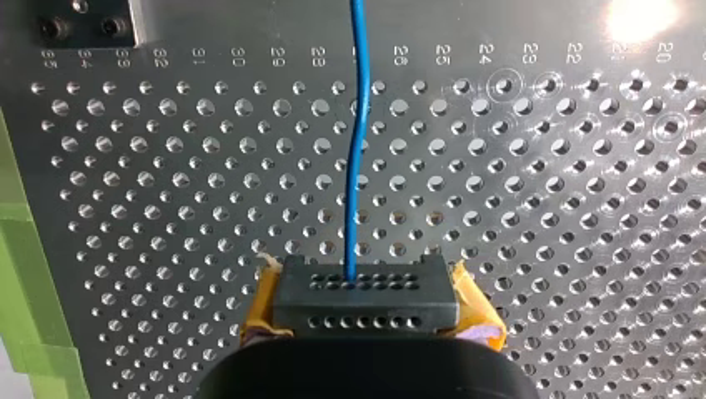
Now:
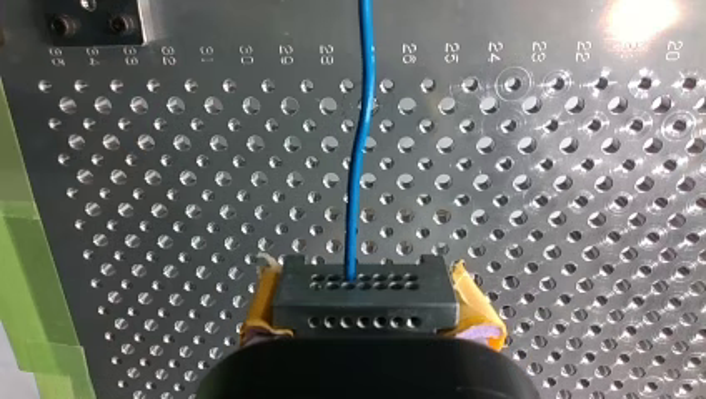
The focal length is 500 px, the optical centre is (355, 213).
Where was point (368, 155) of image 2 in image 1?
[362, 156]
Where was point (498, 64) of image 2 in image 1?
[490, 65]
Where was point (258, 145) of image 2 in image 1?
[251, 147]
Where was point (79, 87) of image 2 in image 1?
[71, 89]
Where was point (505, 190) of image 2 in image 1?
[497, 191]
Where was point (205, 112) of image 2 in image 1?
[197, 114]
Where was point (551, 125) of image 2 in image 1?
[543, 127]
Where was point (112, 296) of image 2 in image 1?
[106, 298]
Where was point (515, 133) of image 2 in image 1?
[507, 135]
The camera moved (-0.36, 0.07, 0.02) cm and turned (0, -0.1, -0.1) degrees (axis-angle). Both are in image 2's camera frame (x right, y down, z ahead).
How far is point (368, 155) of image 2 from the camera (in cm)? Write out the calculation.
In image 1: (362, 156)
Lens distortion: small
With the camera's turn undone = (362, 156) rotated by (0, 0.1, 0.1) degrees = (363, 156)
Shift in x = 363 - 368 = -5 px, too small to triangulate
Depth: about 26.2 cm
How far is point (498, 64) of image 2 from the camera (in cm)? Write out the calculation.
In image 1: (490, 65)
Lens distortion: small
With the camera's turn undone = (490, 65) rotated by (0, 0.1, 0.1) degrees = (491, 65)
Shift in x = 491 - 498 = -7 px, too small to triangulate
Depth: about 23.9 cm
